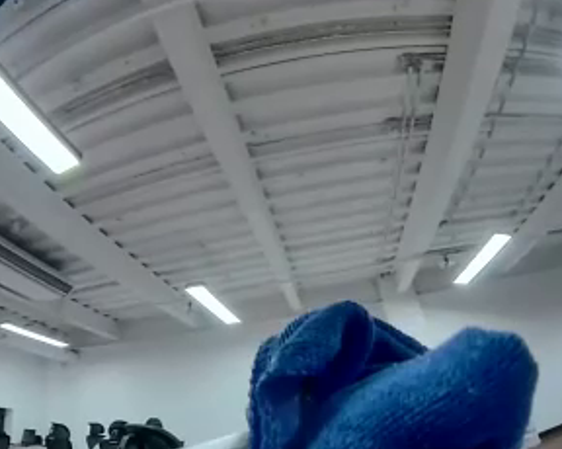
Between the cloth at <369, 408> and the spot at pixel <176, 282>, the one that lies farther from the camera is the spot at pixel <176, 282>.
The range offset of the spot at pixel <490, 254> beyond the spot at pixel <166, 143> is 0.51 m.
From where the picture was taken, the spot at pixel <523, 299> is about 3.18 m away.
